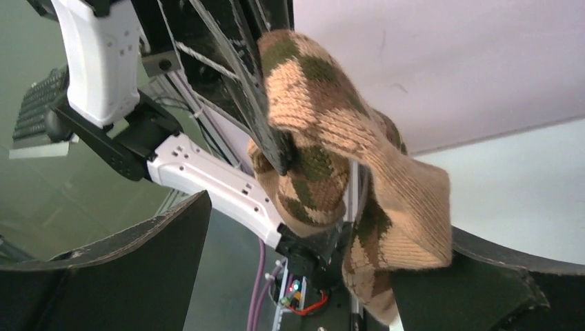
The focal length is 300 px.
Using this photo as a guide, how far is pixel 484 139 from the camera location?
54.1 centimetres

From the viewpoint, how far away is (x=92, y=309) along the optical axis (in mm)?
62

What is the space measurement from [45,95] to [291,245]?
574 mm

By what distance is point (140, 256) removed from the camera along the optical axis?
0.081 m

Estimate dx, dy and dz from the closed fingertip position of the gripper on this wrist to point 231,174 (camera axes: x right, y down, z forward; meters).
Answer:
(-0.081, -0.005, 0.237)

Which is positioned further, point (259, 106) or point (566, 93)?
point (566, 93)

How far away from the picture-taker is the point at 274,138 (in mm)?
98

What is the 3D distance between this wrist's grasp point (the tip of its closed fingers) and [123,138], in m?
0.307

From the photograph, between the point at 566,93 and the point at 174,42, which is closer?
the point at 174,42

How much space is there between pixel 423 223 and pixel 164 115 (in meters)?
0.399

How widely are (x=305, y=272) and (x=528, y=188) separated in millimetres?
350

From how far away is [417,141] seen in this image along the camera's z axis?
25.01 inches

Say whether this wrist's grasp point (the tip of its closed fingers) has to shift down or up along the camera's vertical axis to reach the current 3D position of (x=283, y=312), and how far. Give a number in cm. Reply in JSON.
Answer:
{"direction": "down", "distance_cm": 20.4}

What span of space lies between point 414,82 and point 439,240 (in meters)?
0.554

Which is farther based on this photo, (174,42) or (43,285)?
(174,42)

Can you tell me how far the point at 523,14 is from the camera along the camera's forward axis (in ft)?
1.507

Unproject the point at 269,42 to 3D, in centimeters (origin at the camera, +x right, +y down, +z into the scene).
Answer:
(-0.8, -4.0, 9.6)

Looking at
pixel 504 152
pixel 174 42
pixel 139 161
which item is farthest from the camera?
pixel 504 152

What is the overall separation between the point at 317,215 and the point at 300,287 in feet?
1.293

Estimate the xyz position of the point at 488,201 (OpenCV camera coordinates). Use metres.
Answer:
(0.291, 0.054, 0.444)

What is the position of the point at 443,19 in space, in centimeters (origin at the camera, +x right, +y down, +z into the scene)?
(24.4, -24.0, 48.4)

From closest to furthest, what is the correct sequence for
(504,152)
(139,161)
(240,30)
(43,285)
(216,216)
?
(43,285) < (240,30) < (139,161) < (504,152) < (216,216)

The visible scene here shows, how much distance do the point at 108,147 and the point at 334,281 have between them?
34.4 cm

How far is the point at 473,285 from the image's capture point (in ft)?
0.225

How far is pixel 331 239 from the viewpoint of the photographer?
372 millimetres

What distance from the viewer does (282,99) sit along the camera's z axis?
0.260ft

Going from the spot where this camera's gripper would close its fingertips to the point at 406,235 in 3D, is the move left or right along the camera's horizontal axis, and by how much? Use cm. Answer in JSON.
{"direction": "right", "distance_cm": 2.8}
